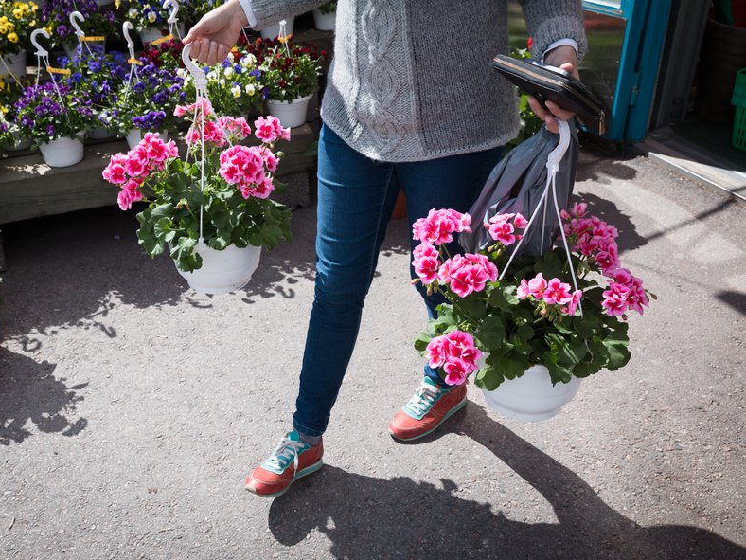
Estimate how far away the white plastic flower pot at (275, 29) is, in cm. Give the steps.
Edges: (260, 35), (294, 23)
True size ≈ 21.1 cm
Size in the image = √((294 - 260)² + (35 - 23)²) = 36 px
Focal length ≈ 770 px
Depth = focal length · true size / size in the image = 770 · 21.1 / 36 = 451.3 cm
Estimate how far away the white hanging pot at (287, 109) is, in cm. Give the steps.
Edges: (266, 103), (312, 97)
True size ≈ 24.6 cm
Size in the image = √((312 - 266)² + (103 - 97)²) = 46 px
Depth = focal length · true size / size in the image = 770 · 24.6 / 46 = 411.8 cm
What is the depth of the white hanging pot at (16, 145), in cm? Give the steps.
Edges: (4, 147), (32, 143)
True size ≈ 14.1 cm
Size in the image = √((32 - 4)² + (147 - 143)²) = 28 px
Depth = focal length · true size / size in the image = 770 · 14.1 / 28 = 387.8 cm
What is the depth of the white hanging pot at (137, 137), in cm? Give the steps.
Edges: (126, 140), (166, 131)
True size ≈ 20.5 cm
Size in the image = √((166 - 126)² + (140 - 131)²) = 41 px
Depth = focal length · true size / size in the image = 770 · 20.5 / 41 = 385.0 cm
